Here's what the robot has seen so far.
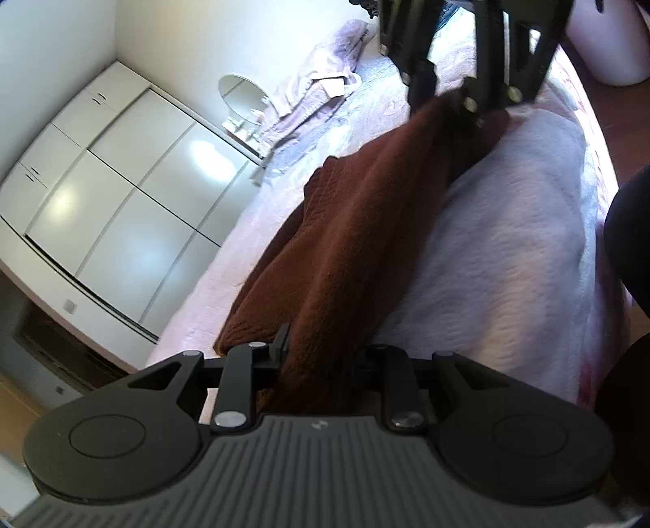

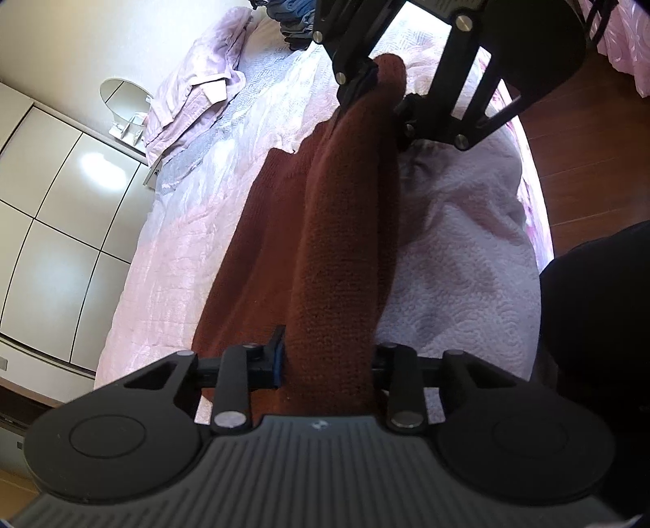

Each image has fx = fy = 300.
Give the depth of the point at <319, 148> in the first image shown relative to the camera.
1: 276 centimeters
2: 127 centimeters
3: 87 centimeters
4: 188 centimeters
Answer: 3: 87 centimeters
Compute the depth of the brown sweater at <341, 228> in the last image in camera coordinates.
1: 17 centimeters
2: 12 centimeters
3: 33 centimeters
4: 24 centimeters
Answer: 2: 12 centimeters
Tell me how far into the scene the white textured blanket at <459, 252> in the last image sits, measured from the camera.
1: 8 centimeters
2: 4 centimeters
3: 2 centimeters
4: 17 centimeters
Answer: 4: 17 centimeters
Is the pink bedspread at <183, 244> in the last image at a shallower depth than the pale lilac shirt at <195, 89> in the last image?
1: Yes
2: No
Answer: 1: Yes
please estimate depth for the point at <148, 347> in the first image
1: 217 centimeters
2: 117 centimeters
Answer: 1: 217 centimeters
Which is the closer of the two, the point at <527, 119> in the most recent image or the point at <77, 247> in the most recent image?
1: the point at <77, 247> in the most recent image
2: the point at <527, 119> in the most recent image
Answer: 2: the point at <527, 119> in the most recent image
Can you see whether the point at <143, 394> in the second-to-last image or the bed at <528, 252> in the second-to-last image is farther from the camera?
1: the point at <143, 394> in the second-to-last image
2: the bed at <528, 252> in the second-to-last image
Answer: 2: the bed at <528, 252> in the second-to-last image
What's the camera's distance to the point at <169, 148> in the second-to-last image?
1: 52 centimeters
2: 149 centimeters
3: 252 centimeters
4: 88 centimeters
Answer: 3: 252 centimeters
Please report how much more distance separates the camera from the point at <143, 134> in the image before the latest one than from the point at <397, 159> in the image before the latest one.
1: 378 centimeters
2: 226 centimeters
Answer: 2: 226 centimeters
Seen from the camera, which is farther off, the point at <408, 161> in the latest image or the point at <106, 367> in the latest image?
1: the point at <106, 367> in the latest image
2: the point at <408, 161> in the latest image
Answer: 1: the point at <106, 367> in the latest image
